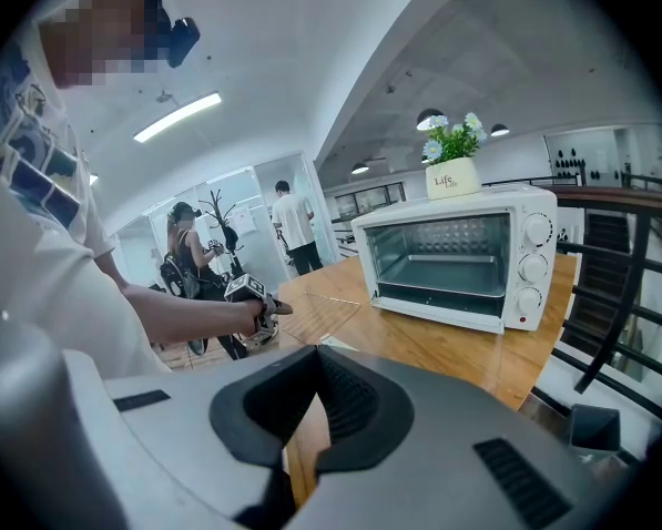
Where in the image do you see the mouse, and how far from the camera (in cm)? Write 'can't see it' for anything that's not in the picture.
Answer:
can't see it
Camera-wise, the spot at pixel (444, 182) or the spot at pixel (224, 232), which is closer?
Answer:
The spot at pixel (444, 182) is in front.
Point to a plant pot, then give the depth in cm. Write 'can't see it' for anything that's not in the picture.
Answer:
(451, 181), 29.0 centimeters
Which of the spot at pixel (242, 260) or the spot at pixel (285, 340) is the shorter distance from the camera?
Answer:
Looks like the spot at pixel (285, 340).
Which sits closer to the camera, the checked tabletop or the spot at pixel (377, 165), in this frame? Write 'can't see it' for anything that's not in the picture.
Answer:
can't see it
